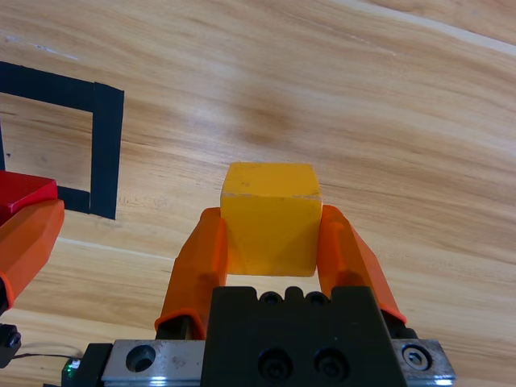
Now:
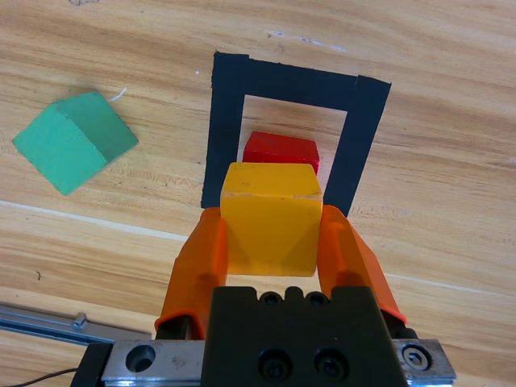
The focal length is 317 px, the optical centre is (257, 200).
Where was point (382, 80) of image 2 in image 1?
[116, 87]
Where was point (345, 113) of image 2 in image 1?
[91, 114]
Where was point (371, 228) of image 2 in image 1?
[139, 216]
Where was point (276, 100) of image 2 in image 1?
[28, 98]
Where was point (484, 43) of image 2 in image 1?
[190, 63]
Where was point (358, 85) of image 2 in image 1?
[96, 90]
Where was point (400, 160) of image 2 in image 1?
[148, 157]
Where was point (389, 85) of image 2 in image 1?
[122, 92]
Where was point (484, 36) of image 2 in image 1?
[188, 57]
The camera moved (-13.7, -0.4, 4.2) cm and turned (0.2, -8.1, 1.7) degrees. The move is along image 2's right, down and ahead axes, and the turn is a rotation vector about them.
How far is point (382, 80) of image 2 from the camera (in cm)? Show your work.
In image 1: (116, 87)
Lens distortion: small
Corrected for the turn = (116, 87) rotated by (-0.2, 8.1, -1.7) degrees = (164, 97)
Shift in x = 164 - 382 = -218 px
Pixels from centre = 164 - 257 = -93 px
Depth = (focal length × move right - pixels from centre × move ahead) / shift = (317 × (-13.7) - (-93) × 4.2) / (-218) = (-4342.9 - (-390.6)) / (-218) = -3952.3 / (-218) = 18.1 cm
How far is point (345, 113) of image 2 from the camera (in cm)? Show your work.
In image 1: (91, 114)
Lens distortion: small
Corrected for the turn = (91, 114) rotated by (-0.2, 8.1, -1.7) degrees = (142, 124)
Shift in x = 142 - 345 = -203 px
Pixels from centre = 142 - 257 = -115 px
Depth = (focal length × move right - pixels from centre × move ahead) / shift = (317 × (-13.7) - (-115) × 4.2) / (-203) = (-4342.9 - (-483)) / (-203) = -3859.9 / (-203) = 19.0 cm
